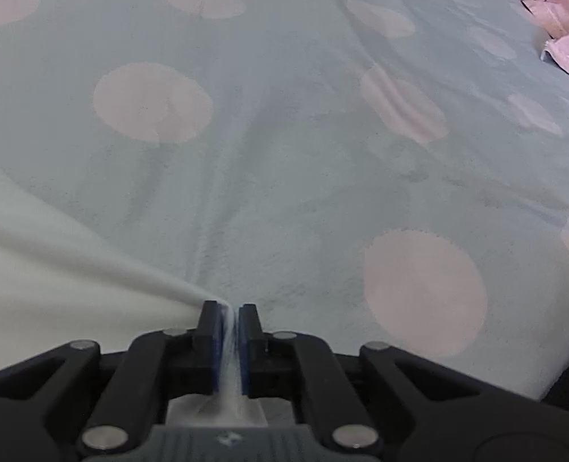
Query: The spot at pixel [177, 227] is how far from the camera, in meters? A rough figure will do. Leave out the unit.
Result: 0.18
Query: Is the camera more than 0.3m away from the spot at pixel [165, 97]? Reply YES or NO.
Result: NO
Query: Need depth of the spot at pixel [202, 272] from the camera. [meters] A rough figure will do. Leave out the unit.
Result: 0.17
